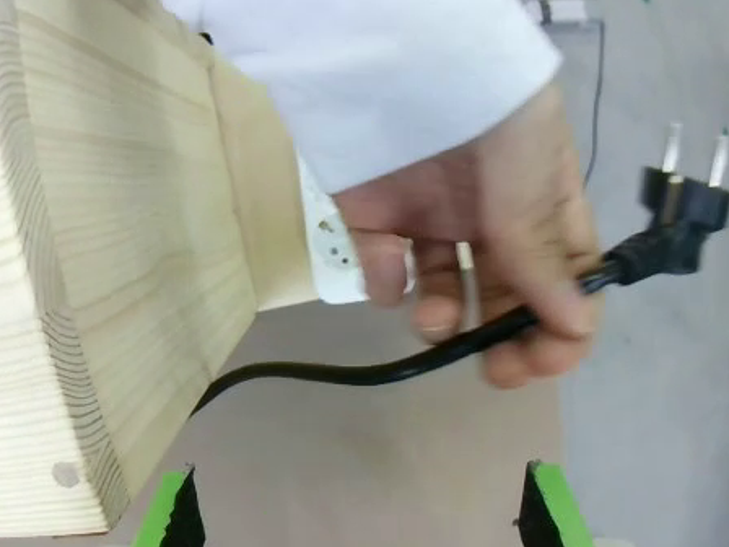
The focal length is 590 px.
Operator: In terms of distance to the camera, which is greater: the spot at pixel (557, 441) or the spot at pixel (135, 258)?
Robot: spot at pixel (557, 441)
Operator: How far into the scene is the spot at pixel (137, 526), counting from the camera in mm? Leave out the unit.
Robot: 506
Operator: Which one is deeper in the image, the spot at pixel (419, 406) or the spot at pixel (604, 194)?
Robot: spot at pixel (604, 194)
